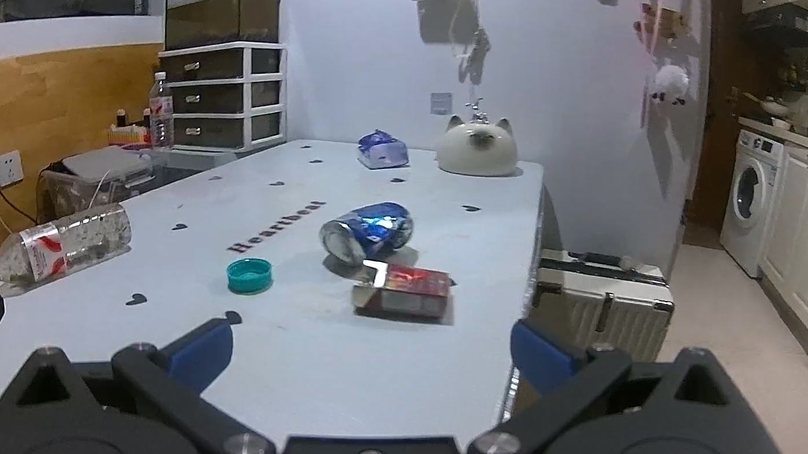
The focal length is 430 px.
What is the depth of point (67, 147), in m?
1.07
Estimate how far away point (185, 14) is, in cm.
105.0
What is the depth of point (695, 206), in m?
2.53
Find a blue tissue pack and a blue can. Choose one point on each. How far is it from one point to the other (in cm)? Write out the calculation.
Blue tissue pack: at (380, 150), depth ≈ 91.5 cm
Blue can: at (357, 236), depth ≈ 45.9 cm
Difference in the image plane ≈ 16.4 cm
Depth difference = 91.5 − 45.9 = 45.6 cm
Total distance = √(difference in the image plane² + depth difference²) = √(16.4² + 45.6²) = 48.5 cm
